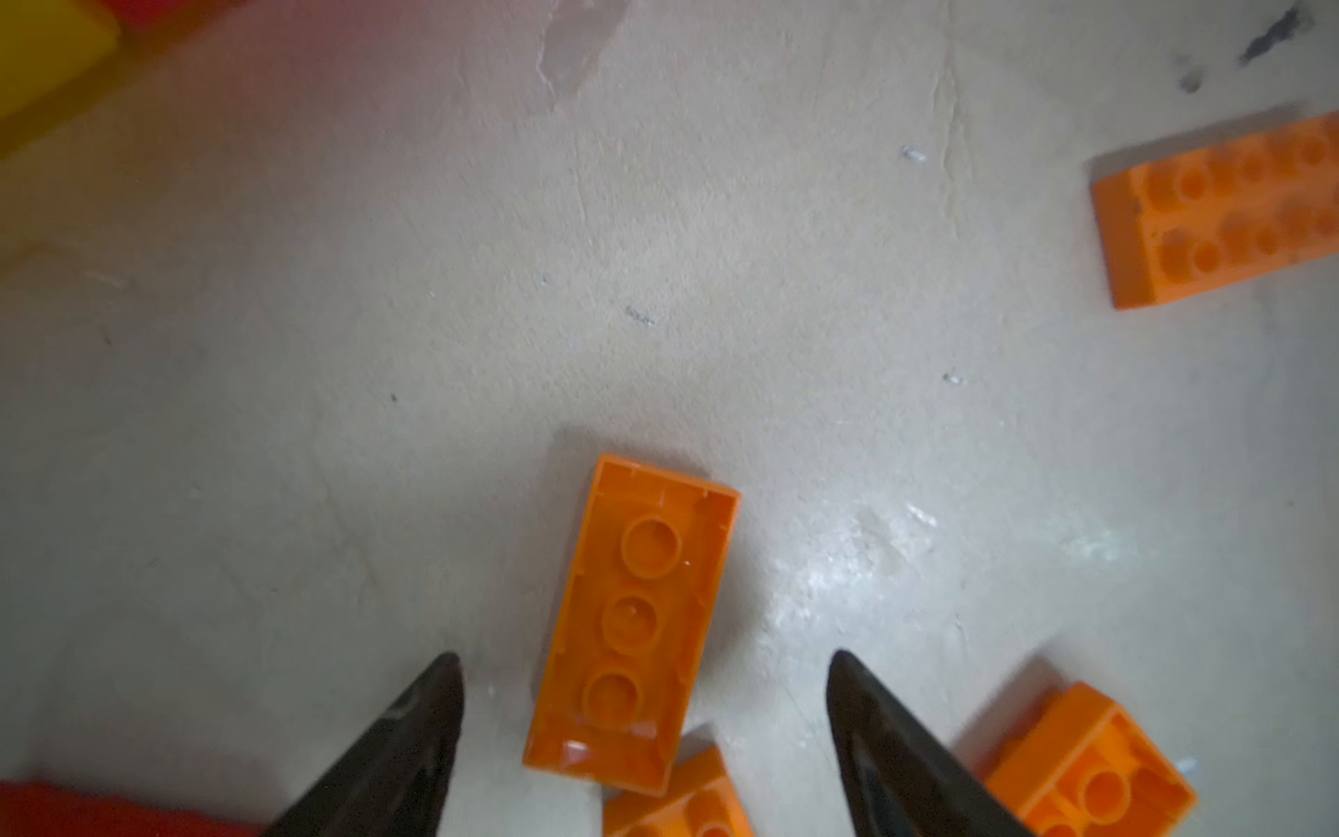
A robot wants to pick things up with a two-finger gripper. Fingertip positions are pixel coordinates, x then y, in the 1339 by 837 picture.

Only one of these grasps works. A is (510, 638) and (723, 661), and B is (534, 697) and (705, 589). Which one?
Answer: A

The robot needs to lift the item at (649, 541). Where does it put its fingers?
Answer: [[517, 577], [741, 634]]

